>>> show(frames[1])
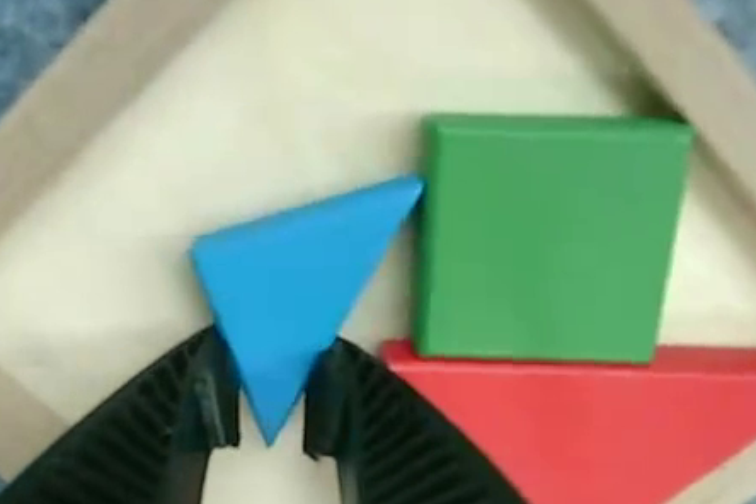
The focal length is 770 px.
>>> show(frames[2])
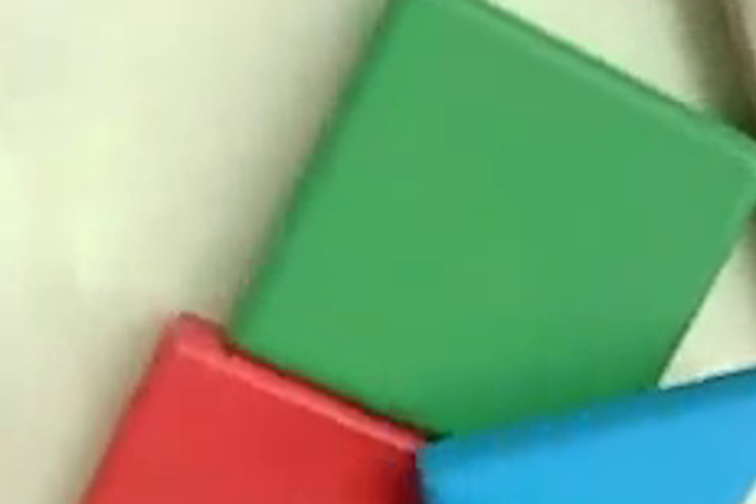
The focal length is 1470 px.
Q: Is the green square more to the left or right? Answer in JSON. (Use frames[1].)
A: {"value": "right"}
